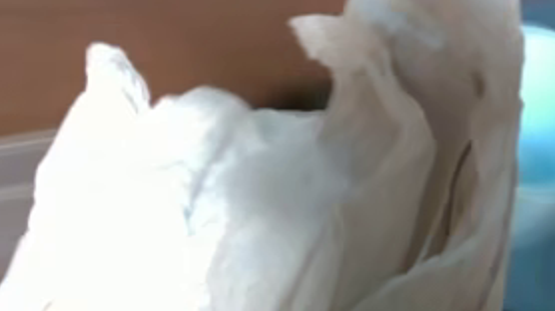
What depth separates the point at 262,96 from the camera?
1.256 feet

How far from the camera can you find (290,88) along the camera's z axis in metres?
0.38

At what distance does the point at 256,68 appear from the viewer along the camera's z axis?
0.39 m

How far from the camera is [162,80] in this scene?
39.7cm

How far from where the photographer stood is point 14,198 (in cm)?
29.8

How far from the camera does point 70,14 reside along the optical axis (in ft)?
1.42

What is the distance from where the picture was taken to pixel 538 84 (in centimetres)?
27.6

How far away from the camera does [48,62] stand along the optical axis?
0.41 m

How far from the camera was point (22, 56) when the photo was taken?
419 mm
